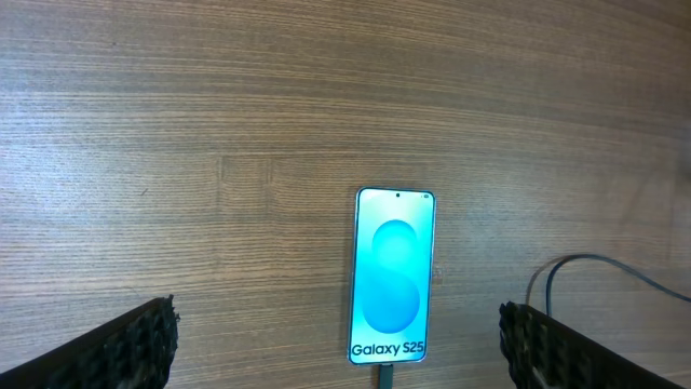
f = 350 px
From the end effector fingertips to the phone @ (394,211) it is two hundred three millimetres.
